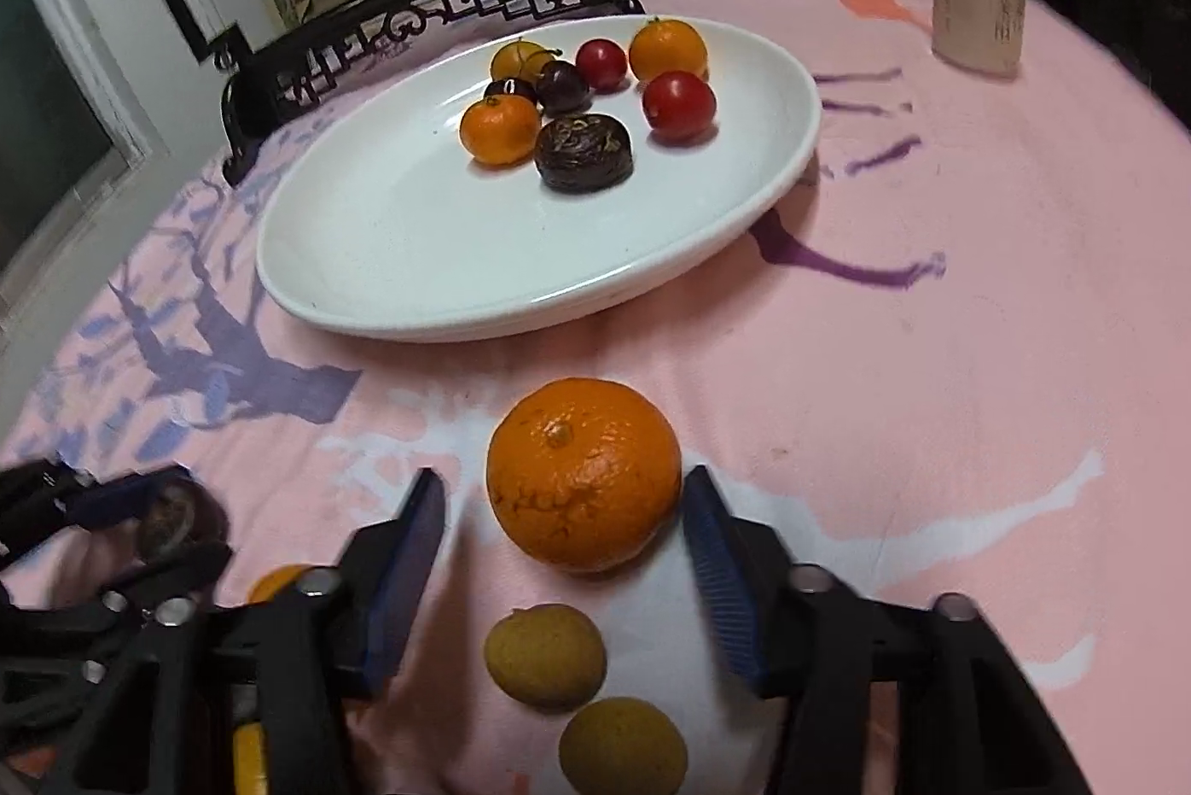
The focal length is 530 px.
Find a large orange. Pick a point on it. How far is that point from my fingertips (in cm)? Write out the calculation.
Where the fingertips would meet: pixel (571, 490), depth ~ 12.9 cm
Large orange: pixel (585, 464), depth ~ 10.2 cm
Ahead = object depth - fingertip depth = 10.2 - 12.9 = -2.7 cm
Right of the fingertips ~ 0.3 cm
Down from the fingertips ~ -1.3 cm
Straight-line distance = sqrt(ahead**2 + right**2 + down**2) = sqrt((-2.7)**2 + 0.3**2 + (-1.3)**2) = 3.0 cm
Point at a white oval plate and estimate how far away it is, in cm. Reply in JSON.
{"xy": [386, 236], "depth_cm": 22.6}
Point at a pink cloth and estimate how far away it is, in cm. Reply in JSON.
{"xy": [969, 364], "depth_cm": 12.0}
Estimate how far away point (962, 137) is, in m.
0.180
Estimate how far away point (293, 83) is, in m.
0.409
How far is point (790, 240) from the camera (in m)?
0.170
